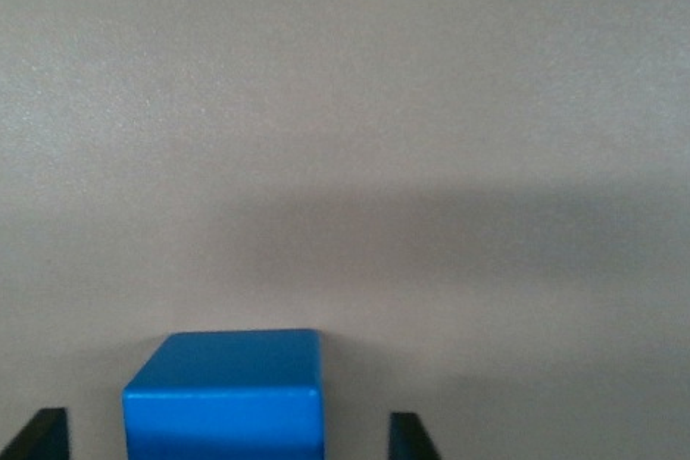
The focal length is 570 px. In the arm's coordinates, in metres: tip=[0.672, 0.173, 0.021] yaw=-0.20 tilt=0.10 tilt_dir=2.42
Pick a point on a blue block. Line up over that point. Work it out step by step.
Blue block: at (225, 421)
Going straight down, the gripper lands at: (235, 428)
Error right in the picture ≈ 0.002 m
Error up in the picture ≈ 0.014 m
Picture right, in the arm's axes = (cos(yaw), sin(yaw)) = (cos(-0.20), sin(-0.20)) = (0.980, -0.199)
Picture up, in the arm's axes = (-sin(yaw), cos(yaw)) = (0.199, 0.980)
Move = error right × picture right + error up × picture up = 0.002 × (0.980, -0.199) + 0.014 × (0.199, 0.980) = (0.005, 0.013) m
New position = tip + move = (0.672, 0.173) + (0.005, 0.013) = (0.677, 0.186) m
Distance to move = √(0.005² + 0.013²) = 0.014 m
Lined up to begin with (within 0.02 m)? 0.014 < 0.02, so yes
